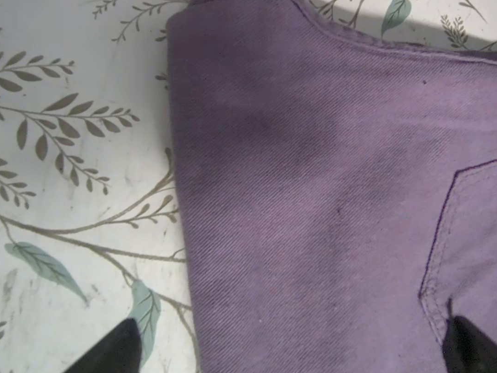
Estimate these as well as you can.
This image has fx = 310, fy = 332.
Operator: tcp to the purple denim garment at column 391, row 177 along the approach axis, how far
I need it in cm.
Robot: 7.9 centimetres
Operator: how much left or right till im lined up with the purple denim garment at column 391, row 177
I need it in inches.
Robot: 2.1 inches to the right
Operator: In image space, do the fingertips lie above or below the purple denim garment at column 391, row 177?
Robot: below
